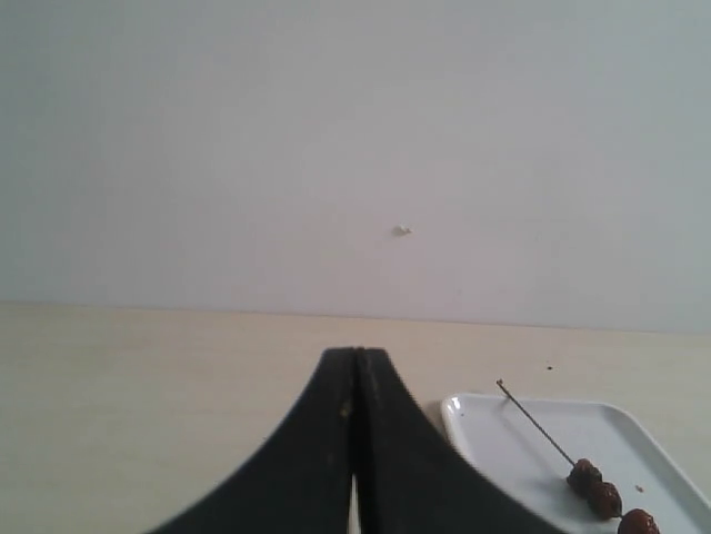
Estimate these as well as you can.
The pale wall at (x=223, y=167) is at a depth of 65.2cm.
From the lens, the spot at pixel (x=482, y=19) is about 62.6cm away.
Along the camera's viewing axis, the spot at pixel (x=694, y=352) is 72.8cm out.
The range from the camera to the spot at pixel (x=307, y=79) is 62.9cm.
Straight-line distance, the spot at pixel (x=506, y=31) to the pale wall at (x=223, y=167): 36.4cm.
